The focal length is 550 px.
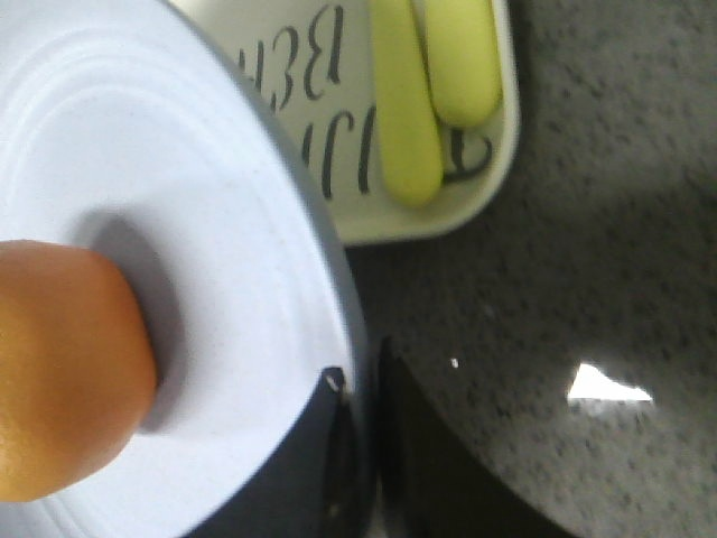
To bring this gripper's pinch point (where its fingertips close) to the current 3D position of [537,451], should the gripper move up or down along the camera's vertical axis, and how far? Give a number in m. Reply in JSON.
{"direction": "down", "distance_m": 0.028}

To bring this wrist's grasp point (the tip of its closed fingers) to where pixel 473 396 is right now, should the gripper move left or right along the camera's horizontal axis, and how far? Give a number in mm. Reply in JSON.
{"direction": "right", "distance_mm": 36}

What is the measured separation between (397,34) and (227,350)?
0.116m

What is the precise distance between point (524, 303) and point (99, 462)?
0.129m

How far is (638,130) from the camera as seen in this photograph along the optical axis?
15.2cm

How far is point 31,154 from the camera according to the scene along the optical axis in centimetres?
17.7

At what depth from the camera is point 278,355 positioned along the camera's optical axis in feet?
0.444

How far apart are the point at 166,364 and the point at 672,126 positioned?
15.4 cm

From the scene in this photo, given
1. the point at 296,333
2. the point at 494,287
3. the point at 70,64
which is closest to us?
the point at 296,333

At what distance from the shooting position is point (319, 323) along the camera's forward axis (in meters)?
0.124

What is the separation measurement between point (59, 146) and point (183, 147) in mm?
53

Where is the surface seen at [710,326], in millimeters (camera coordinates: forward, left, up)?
(144, -92, -18)

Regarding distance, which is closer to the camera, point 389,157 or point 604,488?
point 604,488

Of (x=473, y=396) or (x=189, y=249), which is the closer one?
(x=189, y=249)

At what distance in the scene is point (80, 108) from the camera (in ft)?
0.520

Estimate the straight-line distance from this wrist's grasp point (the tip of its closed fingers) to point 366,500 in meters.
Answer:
0.023

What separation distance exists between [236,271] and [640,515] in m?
0.130

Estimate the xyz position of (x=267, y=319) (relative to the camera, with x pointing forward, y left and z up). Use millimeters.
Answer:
(136, 22, -16)

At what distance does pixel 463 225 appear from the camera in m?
0.182

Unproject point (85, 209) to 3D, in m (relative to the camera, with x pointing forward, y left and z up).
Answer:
(0.169, 0.082, 0.014)

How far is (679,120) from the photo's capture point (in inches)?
5.78

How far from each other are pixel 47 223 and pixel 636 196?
18.0cm

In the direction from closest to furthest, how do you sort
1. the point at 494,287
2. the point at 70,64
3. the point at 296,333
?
the point at 296,333 → the point at 70,64 → the point at 494,287

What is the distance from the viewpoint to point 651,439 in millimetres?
153

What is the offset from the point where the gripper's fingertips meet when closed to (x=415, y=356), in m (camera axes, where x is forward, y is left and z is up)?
(0.079, -0.018, -0.004)

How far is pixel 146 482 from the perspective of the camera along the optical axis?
16.7cm
